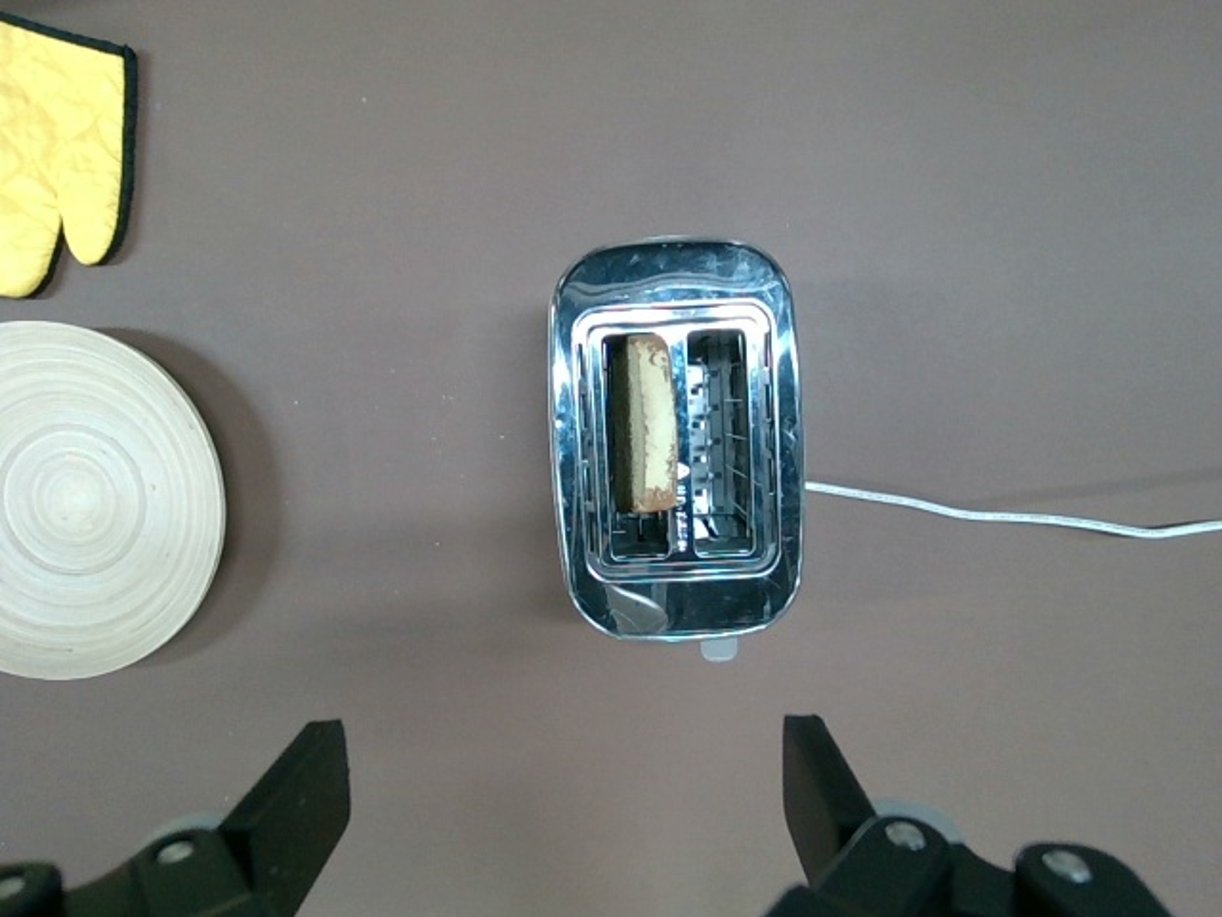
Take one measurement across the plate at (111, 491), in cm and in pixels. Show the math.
Physical size: about 28.7 cm
Edge pixels: (112, 339), (112, 671)
Apparent size = 671 - 339 = 332 px
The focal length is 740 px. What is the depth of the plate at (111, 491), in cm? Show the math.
Distance = focal length * physical size / apparent size = 740 * 28.7 / 332 = 64.0 cm
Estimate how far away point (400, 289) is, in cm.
62.6
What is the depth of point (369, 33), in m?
0.610
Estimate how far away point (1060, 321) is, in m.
0.609
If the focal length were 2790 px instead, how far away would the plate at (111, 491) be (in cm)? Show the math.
Distance = focal length * physical size / apparent size = 2790 * 28.7 / 332 = 241.2 cm
